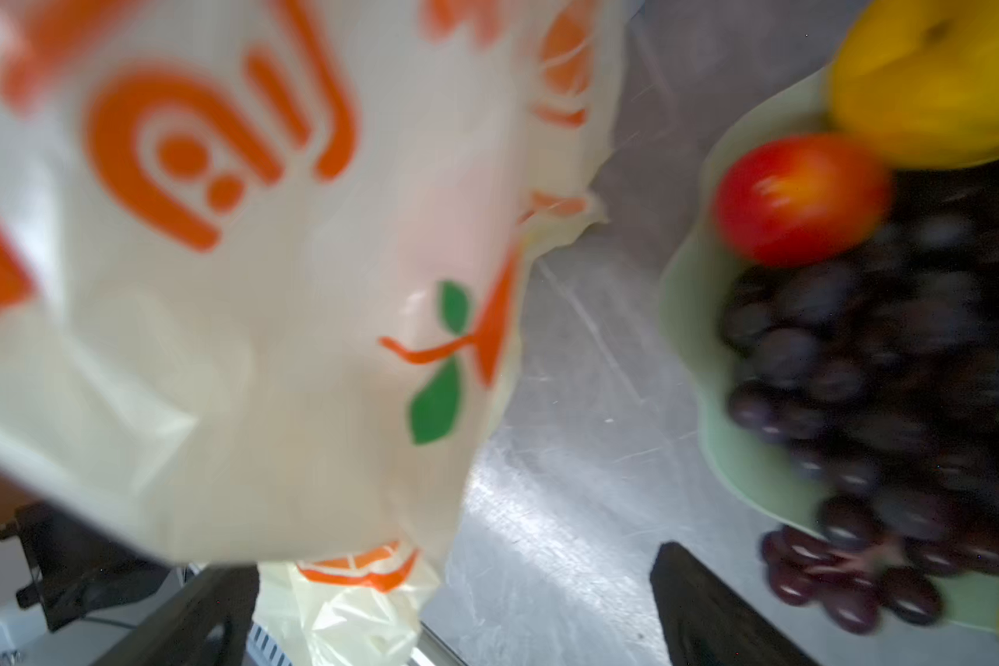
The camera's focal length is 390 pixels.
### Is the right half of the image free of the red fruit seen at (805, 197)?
no

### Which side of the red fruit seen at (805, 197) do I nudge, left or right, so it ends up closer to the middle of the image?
right

